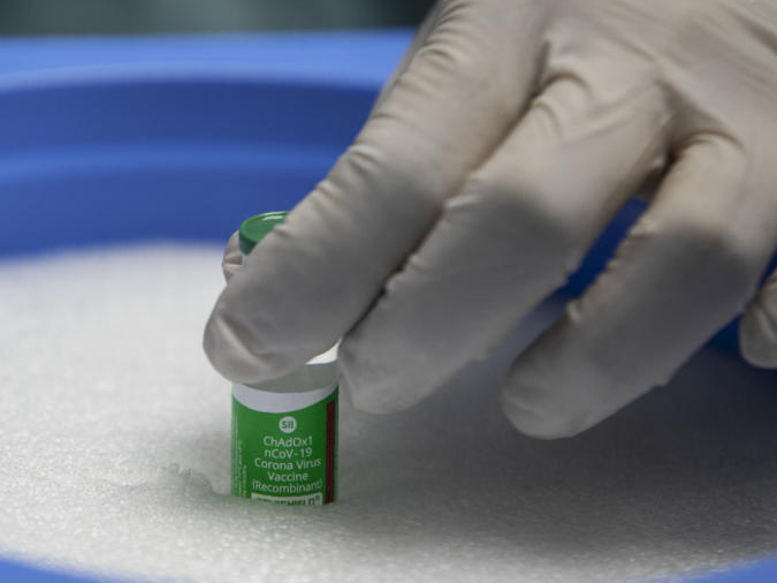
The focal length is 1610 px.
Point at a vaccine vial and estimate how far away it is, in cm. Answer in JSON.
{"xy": [286, 421], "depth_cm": 26.8}
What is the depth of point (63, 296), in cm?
35.7
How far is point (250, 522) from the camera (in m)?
0.266
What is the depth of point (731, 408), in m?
0.308
